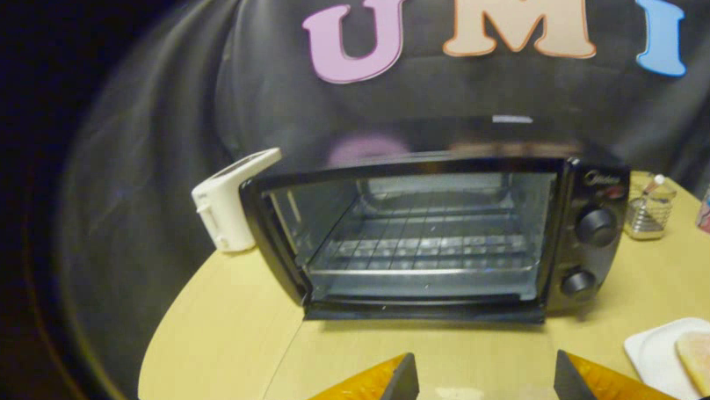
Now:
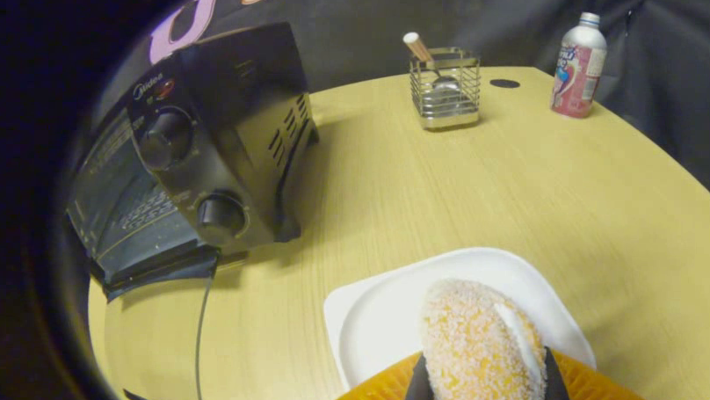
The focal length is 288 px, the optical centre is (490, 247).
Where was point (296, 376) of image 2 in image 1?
hidden
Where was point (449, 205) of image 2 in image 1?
[669, 294]
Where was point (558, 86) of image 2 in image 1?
[705, 210]
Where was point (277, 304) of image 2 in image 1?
[582, 345]
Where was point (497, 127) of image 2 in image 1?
[672, 240]
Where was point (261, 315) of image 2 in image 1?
[568, 352]
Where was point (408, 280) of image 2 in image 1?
[667, 334]
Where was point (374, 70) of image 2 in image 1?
hidden
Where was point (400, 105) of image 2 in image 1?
hidden
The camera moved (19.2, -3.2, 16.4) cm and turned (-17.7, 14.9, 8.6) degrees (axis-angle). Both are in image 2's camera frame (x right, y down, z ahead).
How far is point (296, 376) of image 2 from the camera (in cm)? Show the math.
Match in image 1: hidden, so can't triangulate
Estimated depth ≈ 14.1 cm
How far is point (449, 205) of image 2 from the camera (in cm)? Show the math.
Match in image 1: (669, 294)
Lens distortion: too large to triangulate
Estimated depth ≈ 24.4 cm
